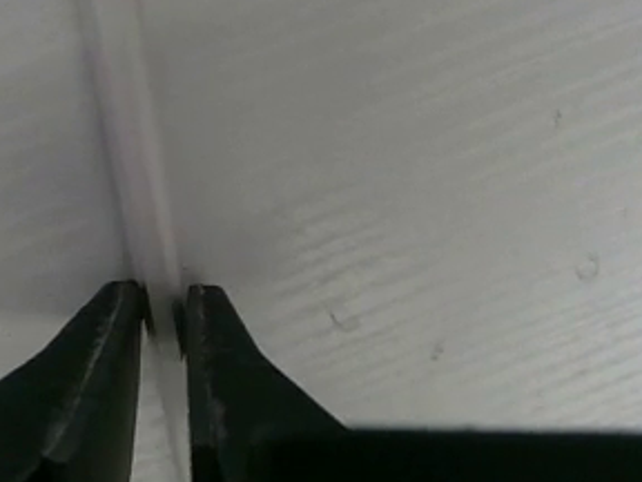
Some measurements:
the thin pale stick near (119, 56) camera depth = 12.8 cm
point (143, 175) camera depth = 13.6 cm
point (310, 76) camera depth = 13.5 cm
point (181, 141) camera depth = 13.5 cm
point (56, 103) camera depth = 12.9 cm
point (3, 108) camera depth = 12.7 cm
